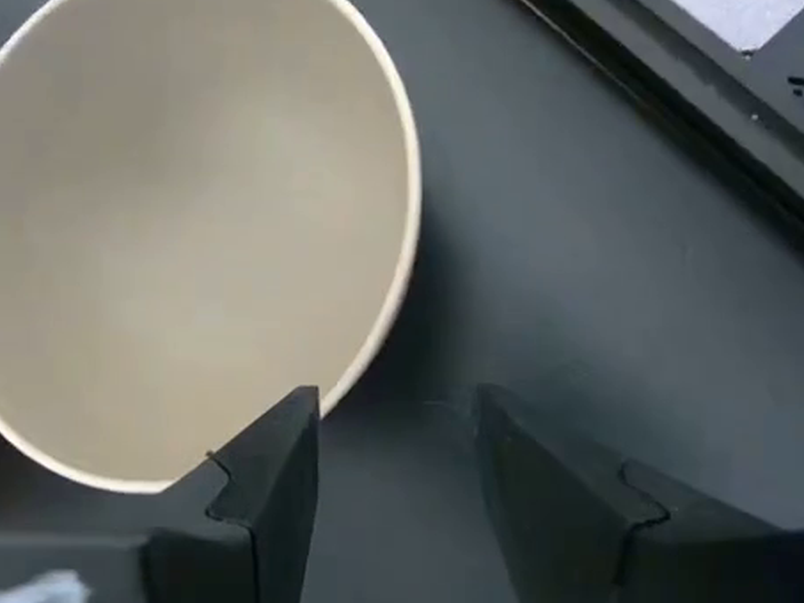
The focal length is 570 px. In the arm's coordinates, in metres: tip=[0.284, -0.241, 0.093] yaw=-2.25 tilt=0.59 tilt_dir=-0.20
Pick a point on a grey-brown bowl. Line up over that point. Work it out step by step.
Grey-brown bowl: at (176, 236)
Where the gripper would land: (447, 400)
Offset right in the image ≈ -0.101 m
Offset up in the image ≈ 0.063 m
Image right, in the arm's axes = (cos(yaw), sin(yaw)) = (cos(-2.25), sin(-2.25)) = (-0.628, -0.778)
Image up, in the arm's axes = (-sin(yaw), cos(yaw)) = (0.778, -0.628)
Move = offset right * image right + offset up * image up = -0.101 * (-0.628, -0.778) + 0.063 * (0.778, -0.628) = (0.112, 0.039) m
Target = tip + move = (0.284, -0.241) + (0.112, 0.039) = (0.396, -0.202) m
Length of the move = sqrt(0.112^2 + 0.039^2) = 0.119 m
Lined up already (within 0.02 m)? 0.119 >= 0.02, so no
